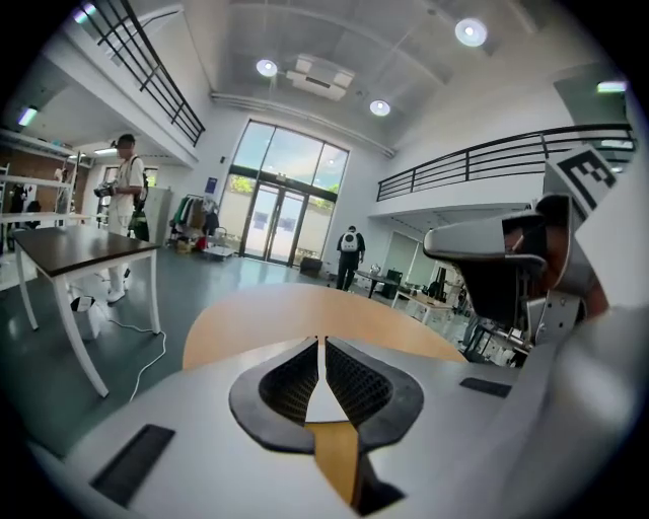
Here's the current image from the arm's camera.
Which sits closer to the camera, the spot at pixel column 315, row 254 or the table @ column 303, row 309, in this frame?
table @ column 303, row 309
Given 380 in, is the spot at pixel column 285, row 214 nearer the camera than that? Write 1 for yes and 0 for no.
1
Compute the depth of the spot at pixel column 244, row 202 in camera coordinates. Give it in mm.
3659
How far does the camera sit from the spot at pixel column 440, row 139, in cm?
225.4
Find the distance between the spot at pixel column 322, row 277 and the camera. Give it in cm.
424.9
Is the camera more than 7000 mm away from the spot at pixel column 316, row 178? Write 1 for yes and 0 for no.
0
